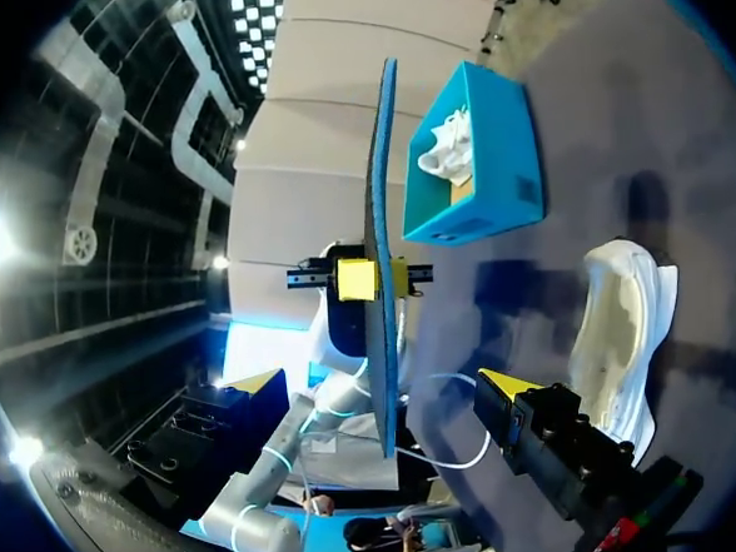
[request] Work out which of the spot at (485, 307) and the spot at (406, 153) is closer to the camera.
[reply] spot at (485, 307)
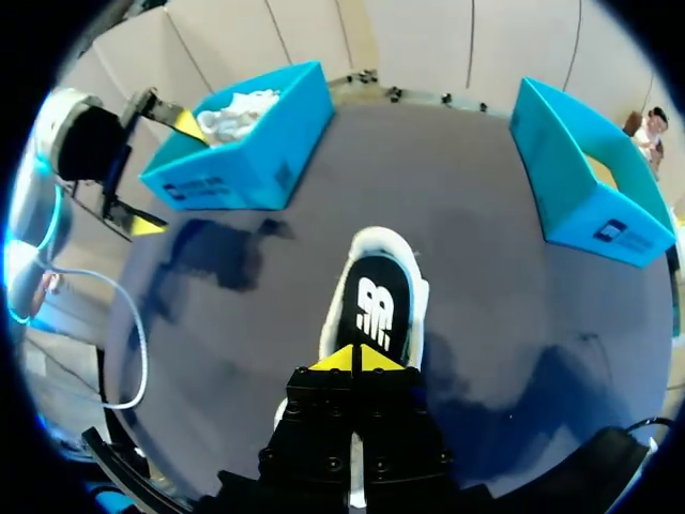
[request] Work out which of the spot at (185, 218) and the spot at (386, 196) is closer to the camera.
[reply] spot at (386, 196)
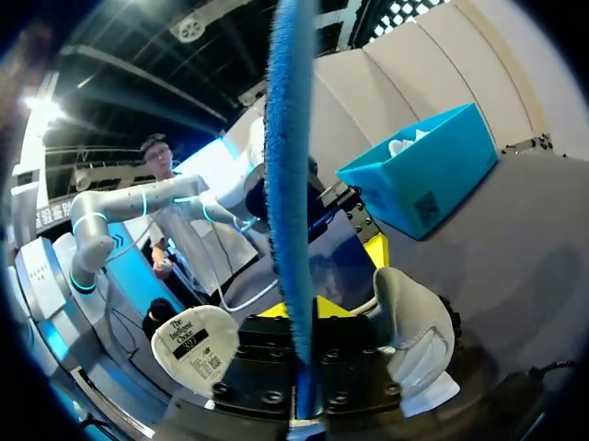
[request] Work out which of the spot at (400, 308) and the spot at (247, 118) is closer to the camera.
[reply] spot at (400, 308)
